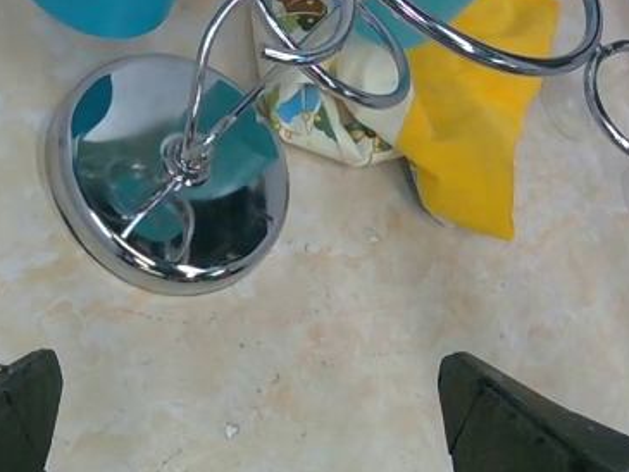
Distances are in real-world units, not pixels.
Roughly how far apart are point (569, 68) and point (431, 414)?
0.286 m

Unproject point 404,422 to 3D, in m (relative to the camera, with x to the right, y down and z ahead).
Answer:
(0.058, 0.121, 0.436)

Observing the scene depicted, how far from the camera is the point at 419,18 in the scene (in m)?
0.187

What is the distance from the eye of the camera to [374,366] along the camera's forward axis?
1.438 ft

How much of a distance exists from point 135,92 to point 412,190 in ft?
0.715

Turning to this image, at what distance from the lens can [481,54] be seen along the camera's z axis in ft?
0.646

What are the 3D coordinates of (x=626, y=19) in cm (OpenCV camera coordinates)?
(32.4, -22.5, 75.3)

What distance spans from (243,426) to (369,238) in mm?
161

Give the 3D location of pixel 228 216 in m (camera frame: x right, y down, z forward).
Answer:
(-0.051, -0.011, 0.394)

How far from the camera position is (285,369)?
40.2cm

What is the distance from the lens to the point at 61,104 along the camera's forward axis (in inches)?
14.77

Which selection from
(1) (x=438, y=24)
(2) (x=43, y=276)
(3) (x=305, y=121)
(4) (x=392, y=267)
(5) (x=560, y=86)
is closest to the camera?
(1) (x=438, y=24)

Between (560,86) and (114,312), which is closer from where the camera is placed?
(114,312)

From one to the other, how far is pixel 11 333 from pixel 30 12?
0.190m

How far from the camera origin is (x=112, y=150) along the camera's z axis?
0.365 m

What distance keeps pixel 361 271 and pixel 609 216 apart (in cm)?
29.0

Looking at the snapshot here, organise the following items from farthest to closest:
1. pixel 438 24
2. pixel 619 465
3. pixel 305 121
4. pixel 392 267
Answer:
pixel 392 267 → pixel 305 121 → pixel 438 24 → pixel 619 465

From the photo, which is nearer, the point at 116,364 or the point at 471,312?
the point at 116,364

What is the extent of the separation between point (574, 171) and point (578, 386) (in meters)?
0.194

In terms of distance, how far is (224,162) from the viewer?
0.402 metres

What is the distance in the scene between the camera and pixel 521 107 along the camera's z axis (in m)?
0.557

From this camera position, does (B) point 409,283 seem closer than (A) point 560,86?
Yes

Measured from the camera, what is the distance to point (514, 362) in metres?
0.507
